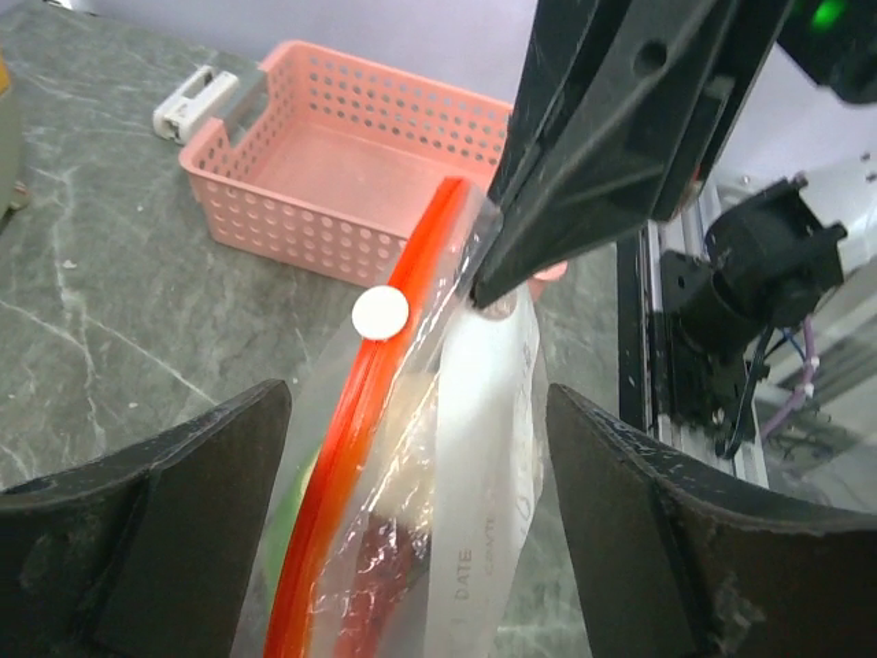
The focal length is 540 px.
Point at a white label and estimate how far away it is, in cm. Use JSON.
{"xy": [485, 479], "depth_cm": 14.8}
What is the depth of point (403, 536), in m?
0.144
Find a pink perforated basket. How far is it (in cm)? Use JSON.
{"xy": [324, 188], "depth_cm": 51.1}
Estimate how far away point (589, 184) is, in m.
0.166
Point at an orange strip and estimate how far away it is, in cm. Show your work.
Pixel: (358, 411)
Edges: (336, 408), (378, 423)
Size in pixels = √((378 − 336)² + (423 − 408)²) = 45 px
Actual size ≈ 1.1 cm
Depth = focal length × actual size ÷ size in pixels = 540 × 1.1 ÷ 45 = 13.2 cm
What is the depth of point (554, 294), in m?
0.491
